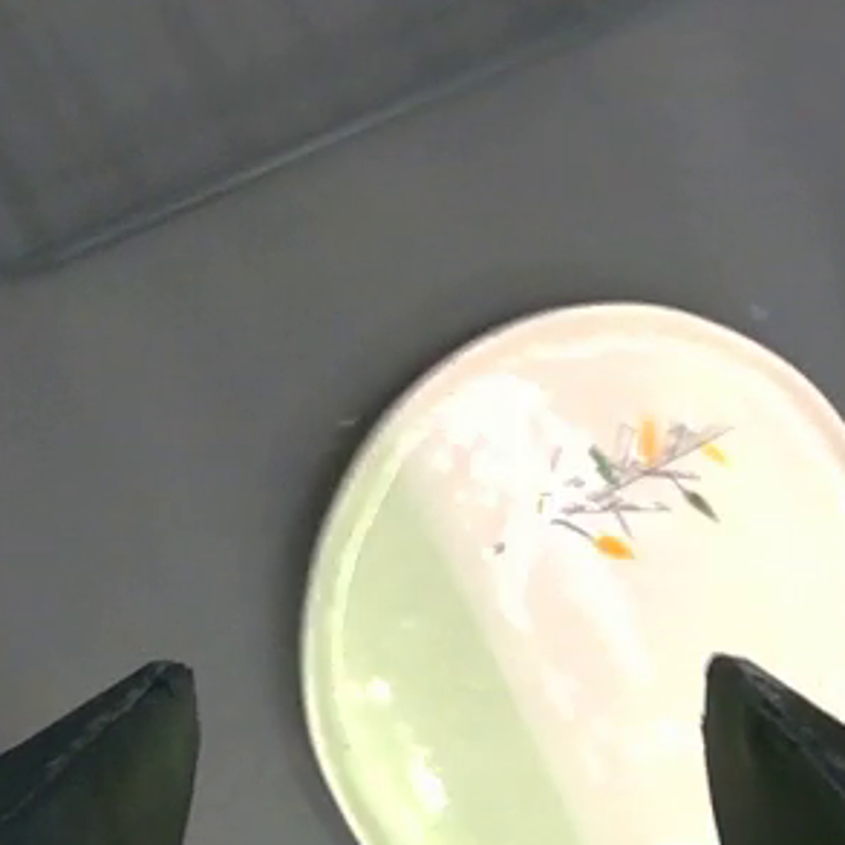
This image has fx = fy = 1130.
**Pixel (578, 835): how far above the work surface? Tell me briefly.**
Pixel (578, 835) is 0 mm above the work surface.

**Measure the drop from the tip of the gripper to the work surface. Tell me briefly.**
The tool tip's height over the work surface is 189 mm.

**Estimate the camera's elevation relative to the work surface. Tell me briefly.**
The camera is 329 mm above the work surface.

